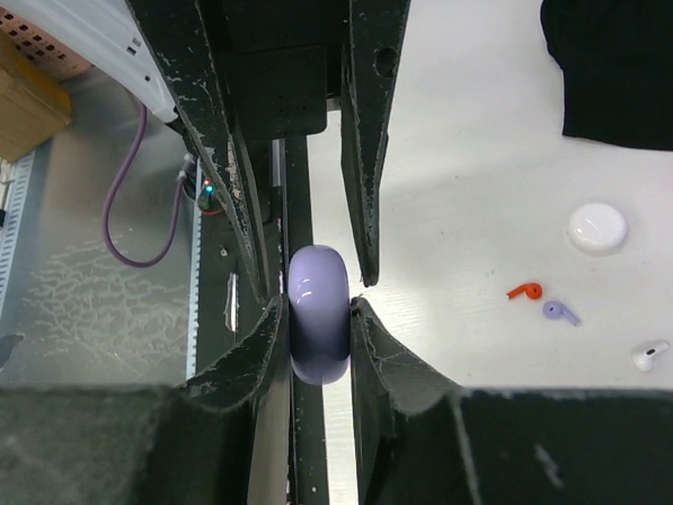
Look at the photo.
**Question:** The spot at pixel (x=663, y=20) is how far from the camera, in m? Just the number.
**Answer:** 0.456

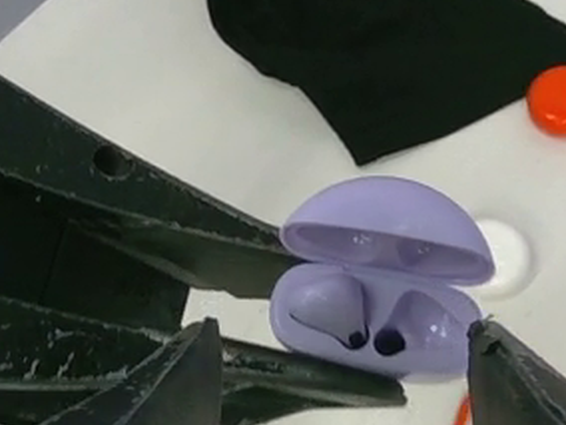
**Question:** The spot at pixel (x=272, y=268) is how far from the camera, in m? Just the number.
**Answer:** 0.191

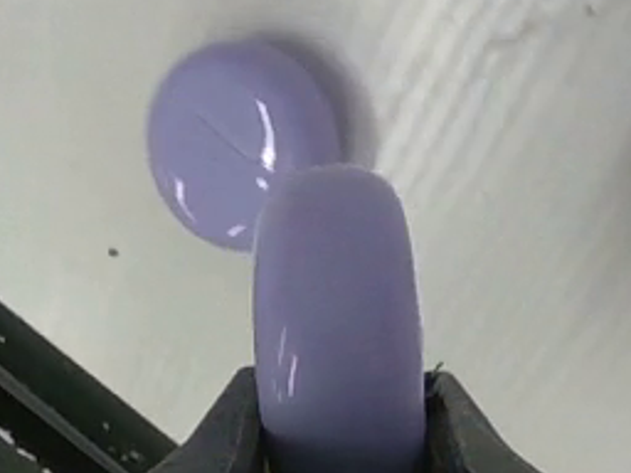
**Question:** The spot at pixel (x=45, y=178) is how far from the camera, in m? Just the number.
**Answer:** 0.280

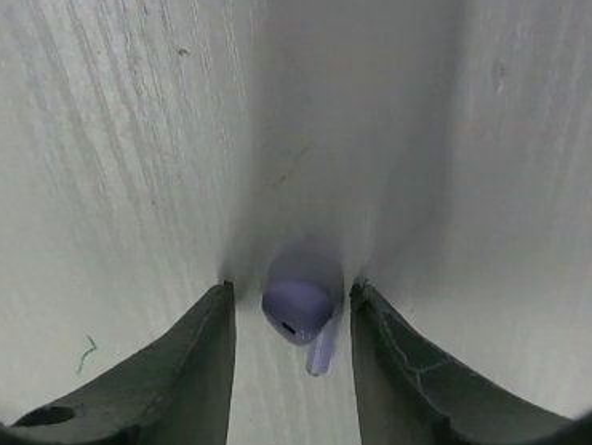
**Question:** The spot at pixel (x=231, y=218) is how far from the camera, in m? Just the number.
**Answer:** 0.140

